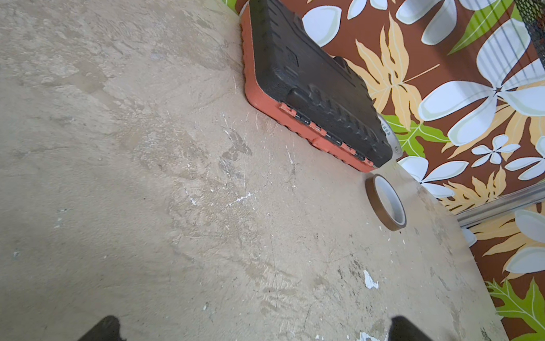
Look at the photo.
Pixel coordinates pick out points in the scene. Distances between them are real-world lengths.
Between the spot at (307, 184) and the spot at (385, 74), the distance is 326 mm.
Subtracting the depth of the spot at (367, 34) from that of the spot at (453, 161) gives 217 mm.
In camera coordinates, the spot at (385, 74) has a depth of 547 mm.
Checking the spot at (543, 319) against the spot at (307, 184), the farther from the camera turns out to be the spot at (543, 319).
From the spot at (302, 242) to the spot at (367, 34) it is 384 mm.
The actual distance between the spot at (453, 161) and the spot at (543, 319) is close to 390 mm.
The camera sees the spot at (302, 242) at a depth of 284 mm.
